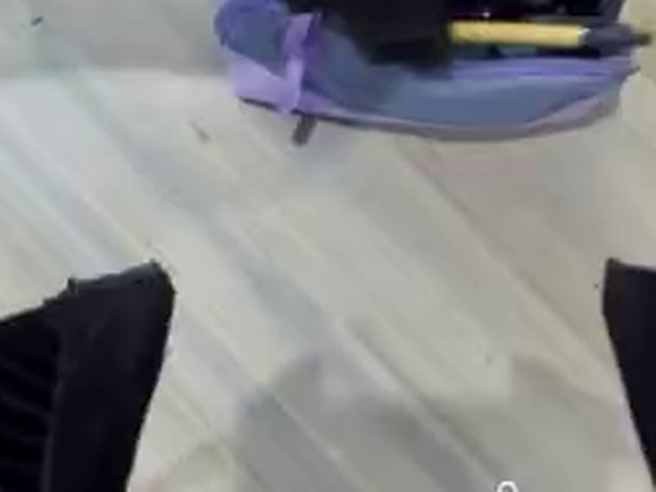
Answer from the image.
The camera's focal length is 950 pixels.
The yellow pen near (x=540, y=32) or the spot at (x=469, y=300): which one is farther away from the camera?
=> spot at (x=469, y=300)
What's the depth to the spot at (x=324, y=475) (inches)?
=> 20.8
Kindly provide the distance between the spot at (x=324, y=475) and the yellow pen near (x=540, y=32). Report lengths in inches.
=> 10.3
